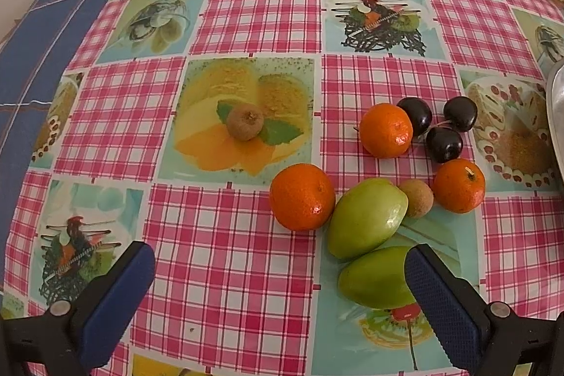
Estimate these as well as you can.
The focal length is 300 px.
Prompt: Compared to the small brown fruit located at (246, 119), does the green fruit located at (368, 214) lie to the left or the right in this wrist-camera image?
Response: right

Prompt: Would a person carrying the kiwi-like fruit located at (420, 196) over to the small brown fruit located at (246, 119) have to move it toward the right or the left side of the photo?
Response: left

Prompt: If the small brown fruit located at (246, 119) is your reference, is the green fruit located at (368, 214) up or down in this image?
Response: down

